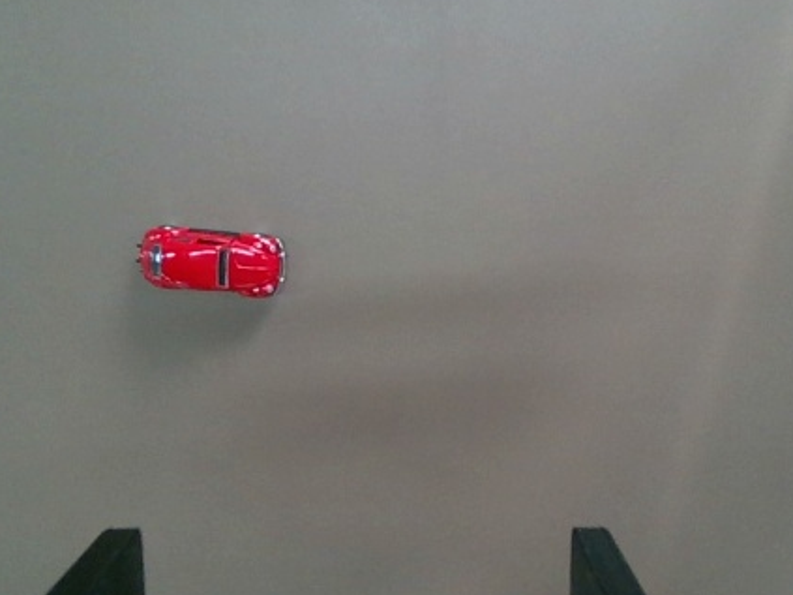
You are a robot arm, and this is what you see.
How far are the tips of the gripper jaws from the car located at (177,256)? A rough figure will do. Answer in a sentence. That's about 395 mm.
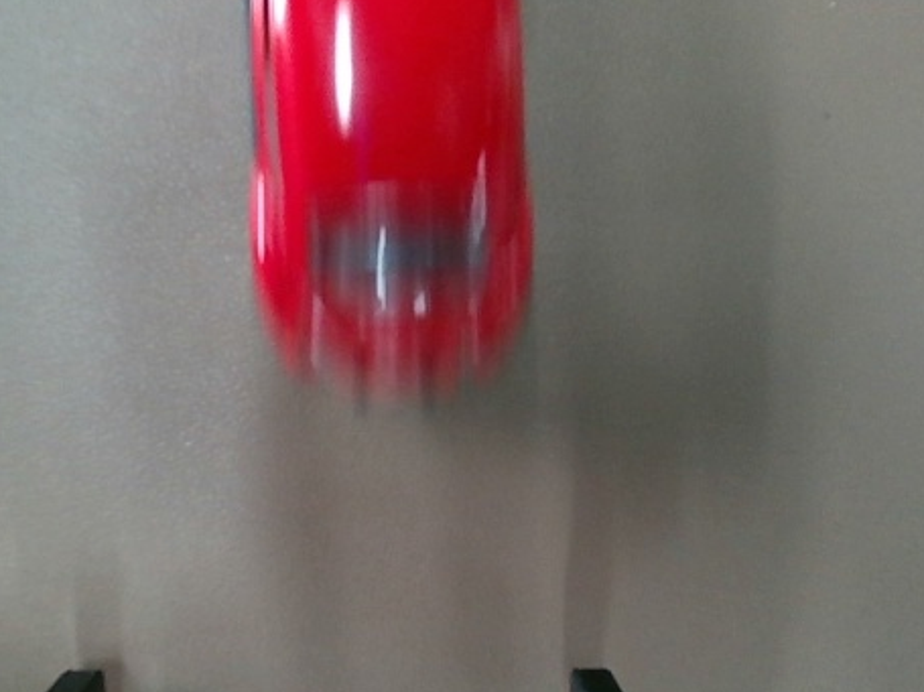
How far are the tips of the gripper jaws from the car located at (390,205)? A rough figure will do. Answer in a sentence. That's about 104 mm.
